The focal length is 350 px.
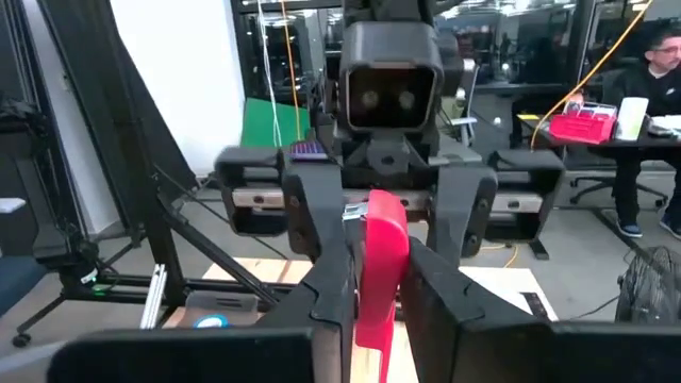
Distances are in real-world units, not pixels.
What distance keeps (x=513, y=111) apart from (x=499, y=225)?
3.555 meters

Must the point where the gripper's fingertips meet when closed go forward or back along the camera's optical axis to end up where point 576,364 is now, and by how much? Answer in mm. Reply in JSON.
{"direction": "back", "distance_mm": 73}

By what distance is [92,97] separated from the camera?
2322 mm

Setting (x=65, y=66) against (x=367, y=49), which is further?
(x=65, y=66)

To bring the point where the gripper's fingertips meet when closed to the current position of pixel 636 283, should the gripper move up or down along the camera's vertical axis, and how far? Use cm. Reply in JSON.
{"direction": "down", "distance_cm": 31.9}

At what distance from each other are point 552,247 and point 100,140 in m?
3.178

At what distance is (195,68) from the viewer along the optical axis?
10.558 ft

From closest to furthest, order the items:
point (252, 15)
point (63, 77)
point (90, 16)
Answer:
point (90, 16)
point (63, 77)
point (252, 15)

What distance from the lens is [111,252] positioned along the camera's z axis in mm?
2492

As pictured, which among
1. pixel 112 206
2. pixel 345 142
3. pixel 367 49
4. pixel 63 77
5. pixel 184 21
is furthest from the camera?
pixel 184 21

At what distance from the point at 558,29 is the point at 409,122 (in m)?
3.731

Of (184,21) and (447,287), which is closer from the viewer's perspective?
(447,287)

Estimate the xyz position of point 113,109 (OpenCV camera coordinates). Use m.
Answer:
(-0.386, -0.135, 0.562)

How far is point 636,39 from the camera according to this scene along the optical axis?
271.4 cm

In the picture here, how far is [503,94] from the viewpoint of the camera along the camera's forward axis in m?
3.311

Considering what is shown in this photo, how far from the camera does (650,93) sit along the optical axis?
2.090 m

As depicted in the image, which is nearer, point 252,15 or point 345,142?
point 345,142

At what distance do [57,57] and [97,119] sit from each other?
0.435 meters

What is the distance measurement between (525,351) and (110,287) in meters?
0.942

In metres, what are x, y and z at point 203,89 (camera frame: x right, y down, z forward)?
(-1.387, -0.978, 3.317)

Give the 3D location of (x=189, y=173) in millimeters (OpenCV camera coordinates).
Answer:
(-1528, -166, 3337)

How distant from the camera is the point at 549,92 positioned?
3.190m

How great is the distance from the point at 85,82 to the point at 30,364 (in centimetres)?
171.1

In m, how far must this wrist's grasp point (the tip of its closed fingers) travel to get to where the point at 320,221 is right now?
0.048

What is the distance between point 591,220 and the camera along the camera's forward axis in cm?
255.2

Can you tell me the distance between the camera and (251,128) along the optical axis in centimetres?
346.8

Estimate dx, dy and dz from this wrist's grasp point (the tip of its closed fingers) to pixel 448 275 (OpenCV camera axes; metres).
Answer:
(0.013, 0.001, -0.031)
